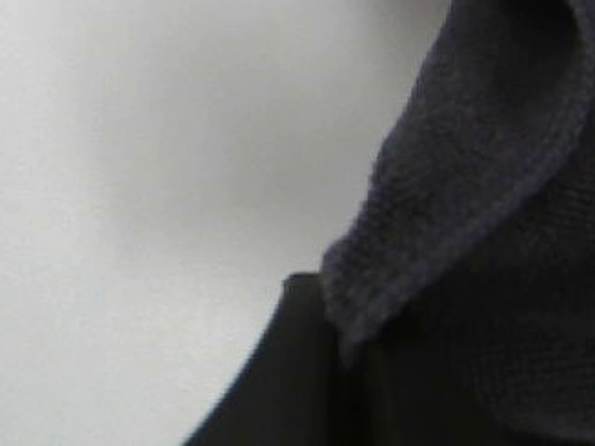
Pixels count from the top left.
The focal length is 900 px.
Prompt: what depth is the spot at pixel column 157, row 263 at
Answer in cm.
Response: The camera is 24.2 cm from the spot at pixel column 157, row 263.

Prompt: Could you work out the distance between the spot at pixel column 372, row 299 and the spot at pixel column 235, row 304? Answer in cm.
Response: Estimated: 13.8 cm.

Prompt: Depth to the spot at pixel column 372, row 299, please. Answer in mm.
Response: Its depth is about 108 mm.

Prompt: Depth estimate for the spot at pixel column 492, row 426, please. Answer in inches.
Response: The spot at pixel column 492, row 426 sits about 3.3 in away.

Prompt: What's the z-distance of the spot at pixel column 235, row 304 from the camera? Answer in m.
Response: It's 0.243 m away.

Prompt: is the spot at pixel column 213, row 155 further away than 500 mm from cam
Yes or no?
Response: no

